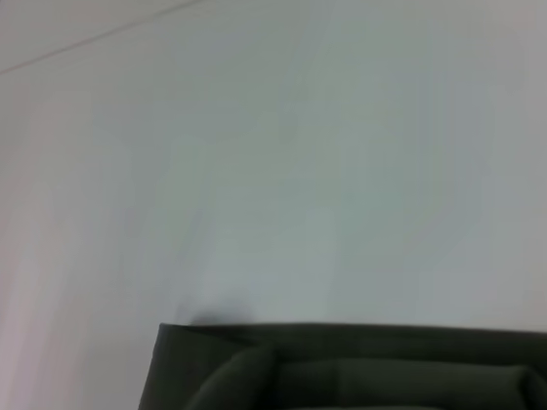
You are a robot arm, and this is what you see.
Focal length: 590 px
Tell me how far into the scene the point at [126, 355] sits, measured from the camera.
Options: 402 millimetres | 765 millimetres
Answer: 402 millimetres
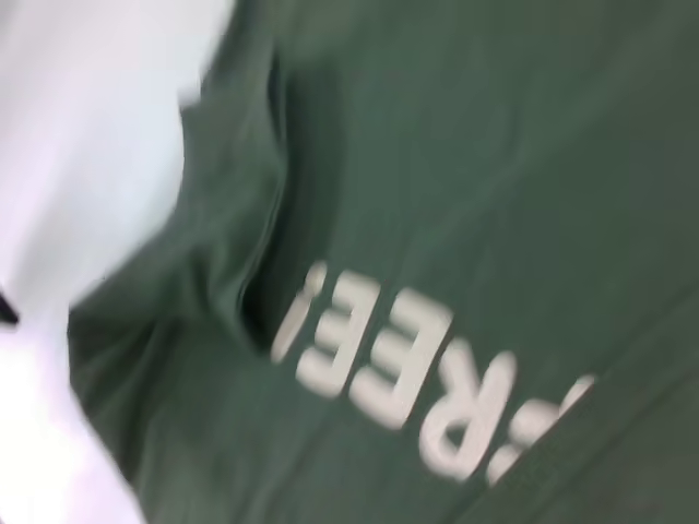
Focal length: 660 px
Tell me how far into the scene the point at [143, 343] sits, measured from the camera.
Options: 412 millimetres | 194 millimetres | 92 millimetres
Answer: 412 millimetres
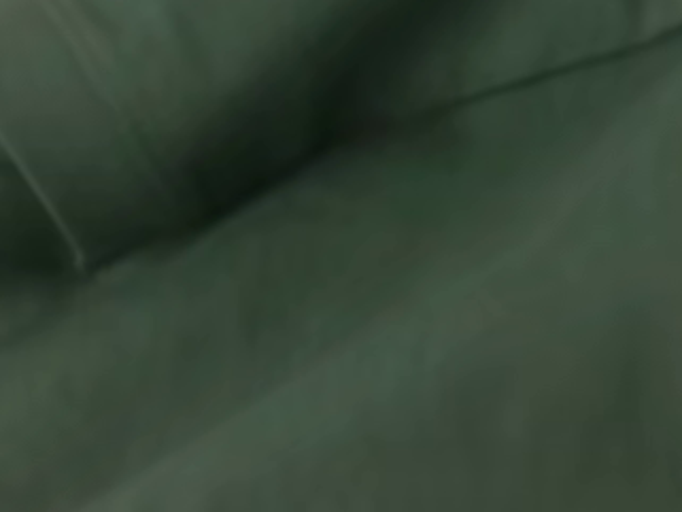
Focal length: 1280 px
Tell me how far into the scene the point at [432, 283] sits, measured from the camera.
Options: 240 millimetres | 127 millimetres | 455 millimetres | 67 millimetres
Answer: 240 millimetres
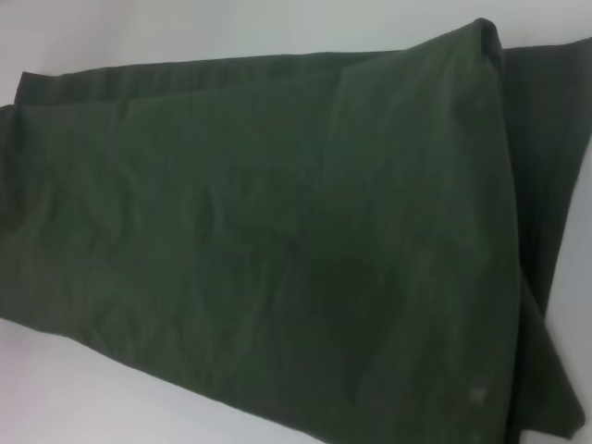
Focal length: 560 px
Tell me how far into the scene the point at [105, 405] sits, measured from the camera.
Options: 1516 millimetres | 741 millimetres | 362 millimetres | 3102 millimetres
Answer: 362 millimetres
